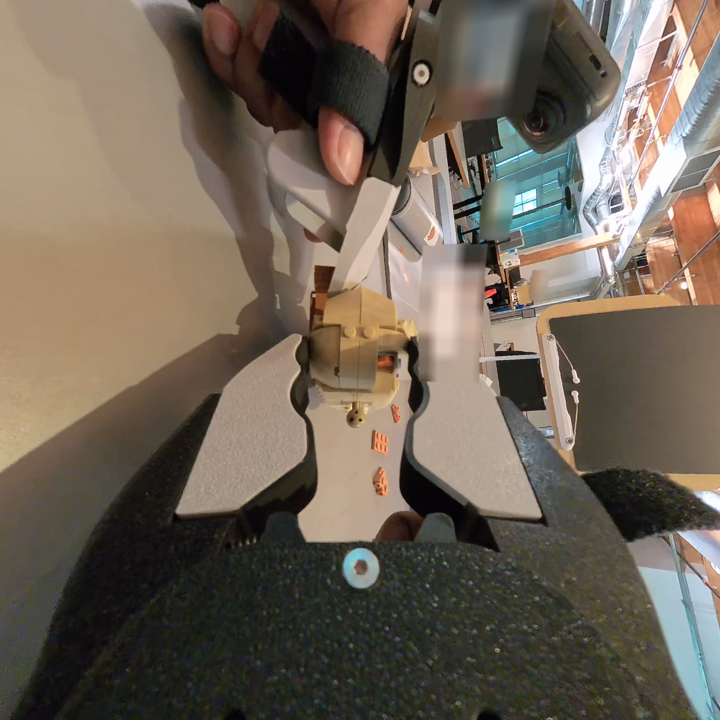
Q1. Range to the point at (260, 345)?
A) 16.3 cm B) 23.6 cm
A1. A)

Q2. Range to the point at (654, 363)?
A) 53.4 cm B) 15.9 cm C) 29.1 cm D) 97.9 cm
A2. A)

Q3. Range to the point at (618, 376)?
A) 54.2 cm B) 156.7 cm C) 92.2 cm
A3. A)

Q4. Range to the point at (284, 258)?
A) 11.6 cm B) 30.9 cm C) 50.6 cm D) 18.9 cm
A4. D)

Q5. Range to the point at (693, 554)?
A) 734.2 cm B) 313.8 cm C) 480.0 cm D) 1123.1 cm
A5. C)

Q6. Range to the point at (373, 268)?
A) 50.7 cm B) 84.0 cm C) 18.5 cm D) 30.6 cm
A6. D)

